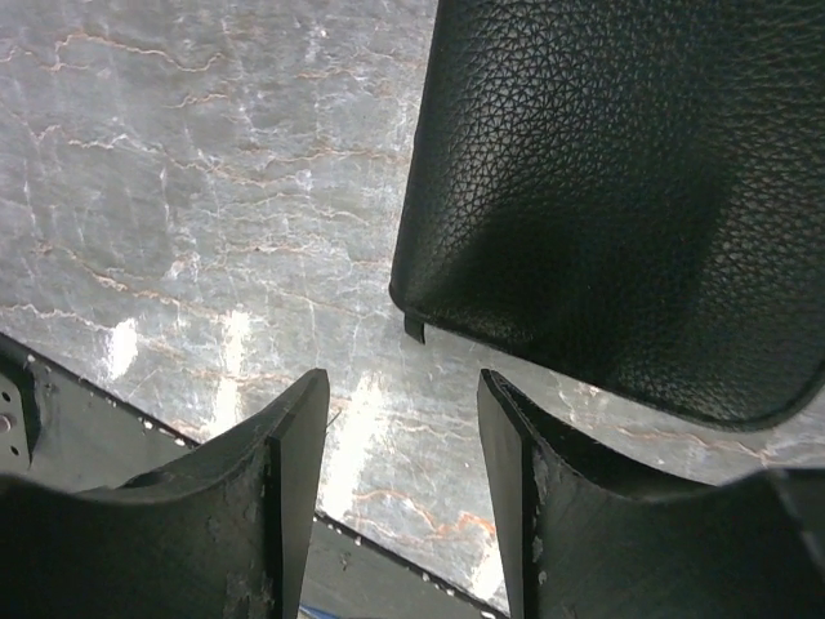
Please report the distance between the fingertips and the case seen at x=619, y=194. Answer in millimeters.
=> approx. 77 millimeters
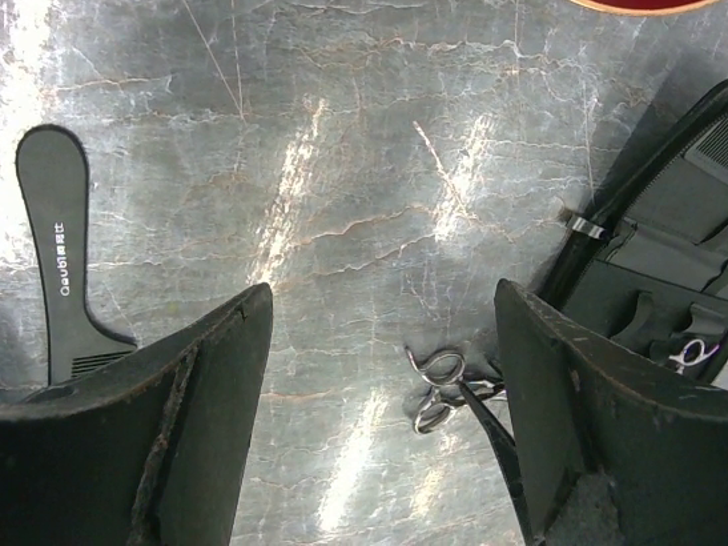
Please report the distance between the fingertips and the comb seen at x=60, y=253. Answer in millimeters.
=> approx. 129 millimeters
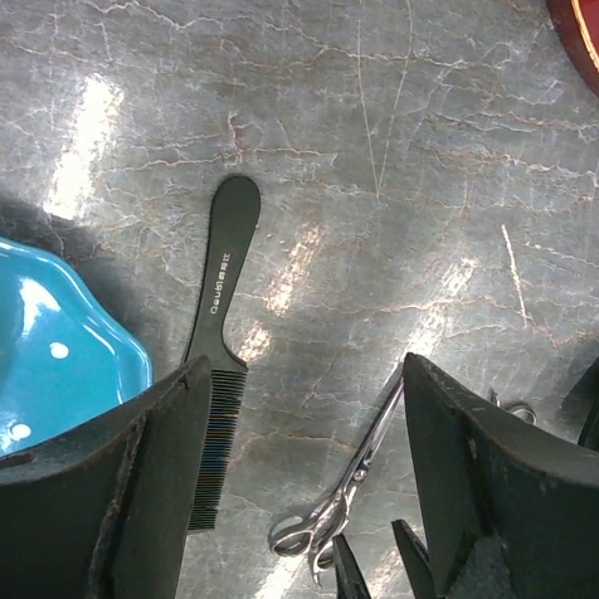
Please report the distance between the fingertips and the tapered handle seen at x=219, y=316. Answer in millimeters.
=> approx. 98 millimeters
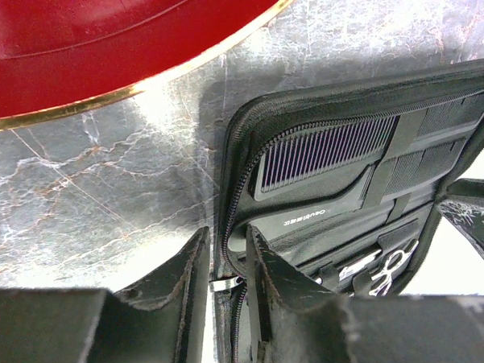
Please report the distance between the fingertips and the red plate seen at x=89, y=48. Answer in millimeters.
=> approx. 94 millimeters
